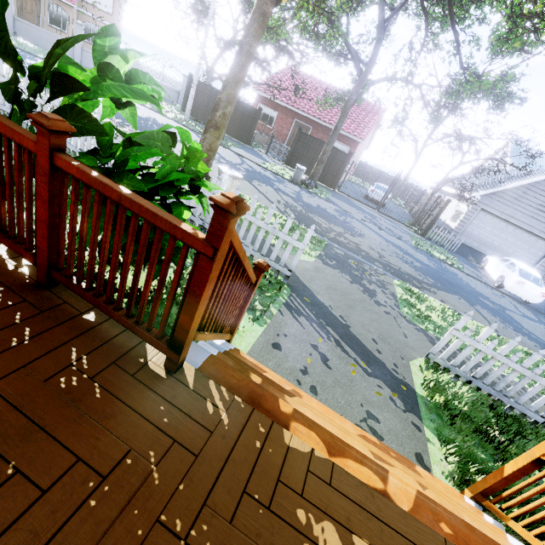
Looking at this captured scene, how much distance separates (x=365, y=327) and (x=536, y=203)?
64.5 feet

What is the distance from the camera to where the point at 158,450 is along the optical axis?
134 cm

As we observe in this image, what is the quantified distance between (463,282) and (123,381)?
14.2m

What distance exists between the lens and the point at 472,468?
2980 mm

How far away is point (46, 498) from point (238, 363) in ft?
4.89

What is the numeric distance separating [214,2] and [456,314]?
62.8 feet

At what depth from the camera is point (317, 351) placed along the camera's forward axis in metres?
3.75

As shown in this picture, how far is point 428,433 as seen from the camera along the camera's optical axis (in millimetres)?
3312

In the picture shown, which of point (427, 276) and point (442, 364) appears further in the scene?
point (427, 276)

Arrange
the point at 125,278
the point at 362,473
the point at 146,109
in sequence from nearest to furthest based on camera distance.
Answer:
the point at 125,278, the point at 362,473, the point at 146,109

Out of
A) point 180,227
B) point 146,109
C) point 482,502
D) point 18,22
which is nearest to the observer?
point 180,227

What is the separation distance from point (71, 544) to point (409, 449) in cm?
312

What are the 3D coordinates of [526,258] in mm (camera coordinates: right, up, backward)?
(16878, 933, -18094)

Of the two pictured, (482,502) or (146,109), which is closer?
(482,502)

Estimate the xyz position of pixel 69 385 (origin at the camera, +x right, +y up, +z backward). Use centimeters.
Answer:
(-106, -59, -142)

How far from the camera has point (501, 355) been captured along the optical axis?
4.27m

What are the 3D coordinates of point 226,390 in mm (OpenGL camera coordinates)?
(-301, -764, -1765)

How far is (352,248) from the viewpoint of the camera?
9.52 m

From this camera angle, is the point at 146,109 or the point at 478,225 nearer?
the point at 146,109

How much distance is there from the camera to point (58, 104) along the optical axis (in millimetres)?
5621

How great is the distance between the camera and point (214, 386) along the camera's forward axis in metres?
1.76

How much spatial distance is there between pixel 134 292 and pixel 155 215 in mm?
540

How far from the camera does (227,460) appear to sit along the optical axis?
1431mm
